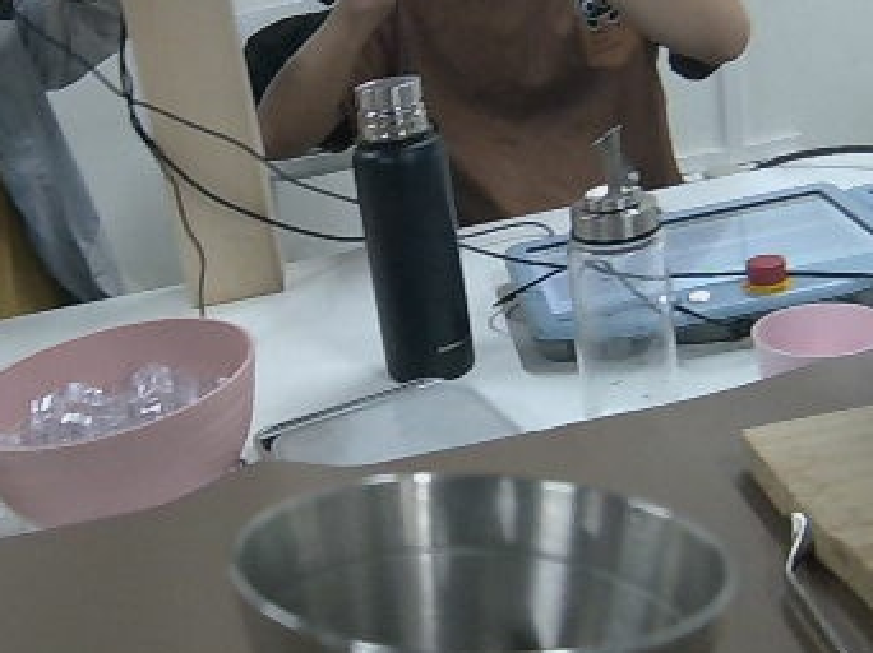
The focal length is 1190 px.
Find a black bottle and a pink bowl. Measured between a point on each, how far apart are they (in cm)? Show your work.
Black bottle: at (399, 159), depth ≈ 82.6 cm
Pink bowl: at (144, 465), depth ≈ 68.6 cm
Gap across the image ≈ 24.7 cm
Depth gap = 82.6 - 68.6 = 14.0 cm
Distance = √(gap across the image² + depth gap²) = √(24.7² + 14.0²) = 28.4 cm
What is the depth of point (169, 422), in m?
0.68
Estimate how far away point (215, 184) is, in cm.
106.0
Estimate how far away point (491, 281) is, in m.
1.03
